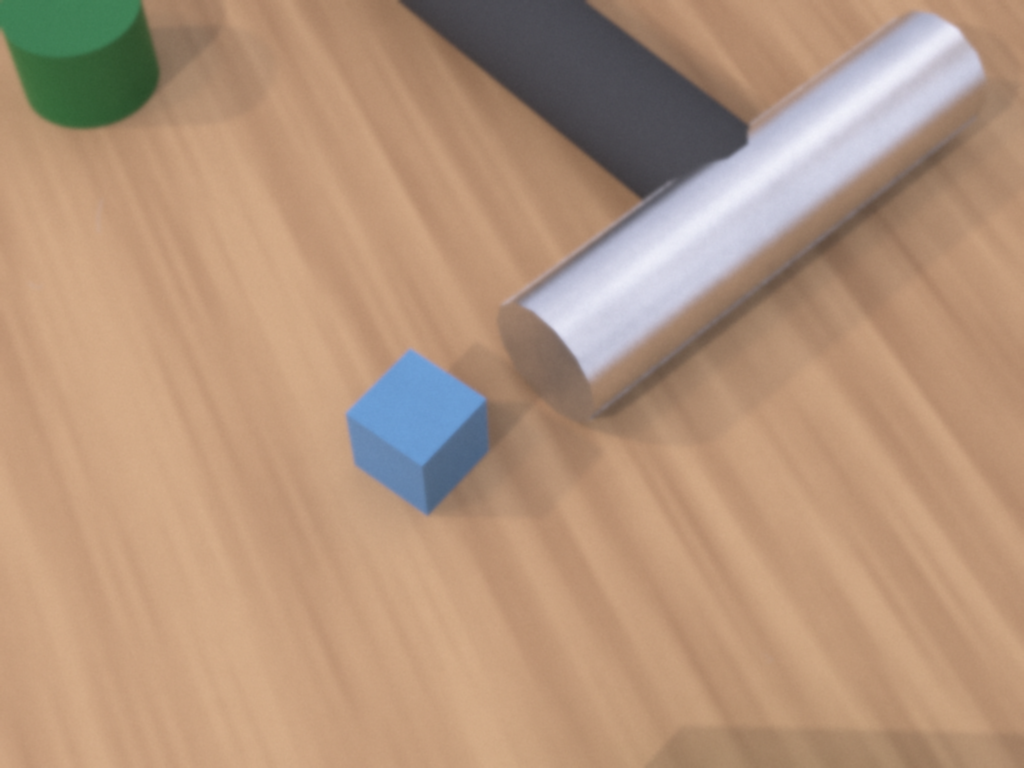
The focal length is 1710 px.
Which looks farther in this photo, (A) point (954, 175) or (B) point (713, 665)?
(A) point (954, 175)

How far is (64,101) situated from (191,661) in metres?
0.13

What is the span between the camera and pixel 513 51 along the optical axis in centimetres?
35.2

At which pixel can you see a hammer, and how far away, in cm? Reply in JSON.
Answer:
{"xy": [695, 176], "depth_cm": 32.6}

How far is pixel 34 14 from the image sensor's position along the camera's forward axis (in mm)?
356

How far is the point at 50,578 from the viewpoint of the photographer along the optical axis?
0.31m

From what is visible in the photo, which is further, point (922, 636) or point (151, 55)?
point (151, 55)

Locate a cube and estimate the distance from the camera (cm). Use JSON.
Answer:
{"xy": [418, 431], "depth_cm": 30.3}

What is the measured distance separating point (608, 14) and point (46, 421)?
15.4cm

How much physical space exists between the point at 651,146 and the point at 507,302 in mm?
46

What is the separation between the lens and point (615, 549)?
31.0cm

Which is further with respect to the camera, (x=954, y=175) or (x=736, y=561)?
(x=954, y=175)

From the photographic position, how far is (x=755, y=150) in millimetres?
327

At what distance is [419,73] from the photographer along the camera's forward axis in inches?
14.79

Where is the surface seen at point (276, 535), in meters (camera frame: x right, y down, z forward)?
(-0.043, 0.028, 0.312)

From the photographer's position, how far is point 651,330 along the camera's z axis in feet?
1.02

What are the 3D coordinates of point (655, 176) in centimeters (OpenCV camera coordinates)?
(2.8, -4.1, 33.5)

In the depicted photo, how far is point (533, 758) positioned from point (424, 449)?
0.185 feet

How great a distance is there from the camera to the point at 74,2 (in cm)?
35.8
